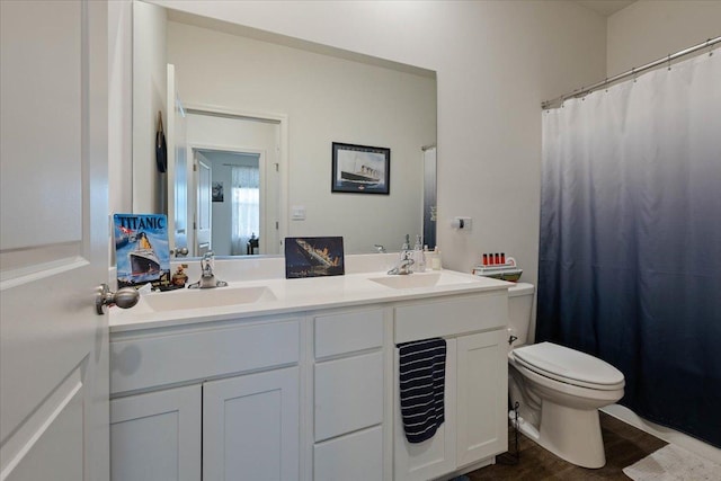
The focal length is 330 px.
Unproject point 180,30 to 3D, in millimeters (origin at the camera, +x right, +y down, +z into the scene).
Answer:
(-770, -898, 1405)

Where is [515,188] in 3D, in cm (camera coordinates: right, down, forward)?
(105, -35, 222)

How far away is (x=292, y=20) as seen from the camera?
1.56m

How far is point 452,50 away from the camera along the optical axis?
1.96 m

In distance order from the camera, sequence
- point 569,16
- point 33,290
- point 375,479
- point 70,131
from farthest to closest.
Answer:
1. point 569,16
2. point 375,479
3. point 70,131
4. point 33,290

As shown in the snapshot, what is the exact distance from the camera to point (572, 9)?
2371mm

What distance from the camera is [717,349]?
1.57 meters

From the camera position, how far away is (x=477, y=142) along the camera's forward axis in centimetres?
206

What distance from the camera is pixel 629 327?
1.90 metres

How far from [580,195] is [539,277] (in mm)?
619

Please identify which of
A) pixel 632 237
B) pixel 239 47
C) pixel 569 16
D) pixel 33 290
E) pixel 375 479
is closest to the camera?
pixel 33 290

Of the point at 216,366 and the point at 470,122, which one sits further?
the point at 470,122

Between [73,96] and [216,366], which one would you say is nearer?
[73,96]

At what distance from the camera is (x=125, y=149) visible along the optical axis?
4.22ft

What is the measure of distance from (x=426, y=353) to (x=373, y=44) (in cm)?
157

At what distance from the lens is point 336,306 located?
115cm

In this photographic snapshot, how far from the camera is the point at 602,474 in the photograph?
1.51 metres

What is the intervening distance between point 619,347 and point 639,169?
104cm

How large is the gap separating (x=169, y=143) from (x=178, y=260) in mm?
505

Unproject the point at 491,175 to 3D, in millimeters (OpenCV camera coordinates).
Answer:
(851, -423, 2125)

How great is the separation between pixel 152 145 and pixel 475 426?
1852 mm

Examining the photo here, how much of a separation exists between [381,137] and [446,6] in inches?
35.3

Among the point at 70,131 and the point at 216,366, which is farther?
the point at 216,366
